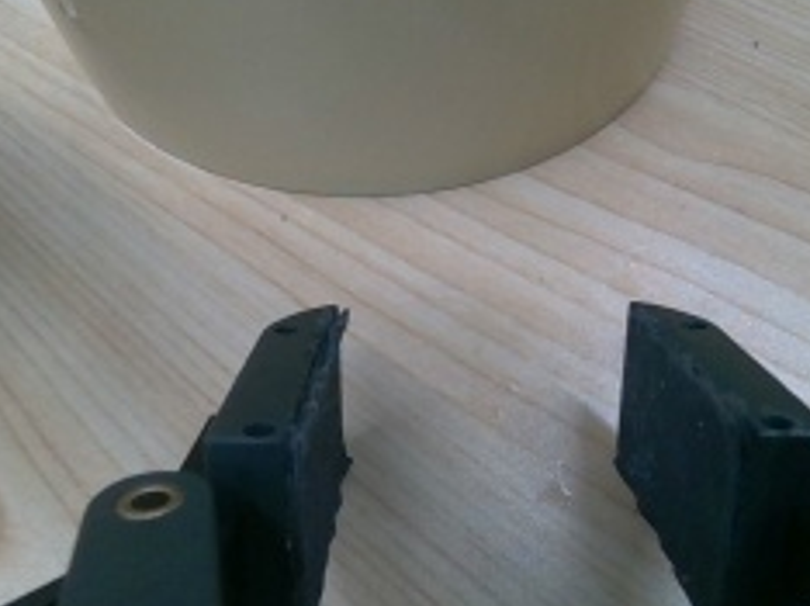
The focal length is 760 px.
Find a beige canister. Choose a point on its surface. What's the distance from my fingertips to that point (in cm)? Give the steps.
Where the fingertips would meet: at (480, 355), depth ≈ 11.2 cm
Beige canister: at (347, 43), depth ≈ 10.7 cm
Forward = object depth - fingertip depth = 10.7 - 11.2 = -0.5 cm
Right of the fingertips ≈ -1.9 cm
Down from the fingertips ≈ -4.5 cm
Total distance = sqrt(forward^2 + right^2 + down^2) = sqrt((-0.5)^2 + (-1.9)^2 + (-4.5)^2) = 4.9 cm
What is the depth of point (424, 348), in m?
0.12
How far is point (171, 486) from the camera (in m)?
0.07
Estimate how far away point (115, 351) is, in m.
0.12
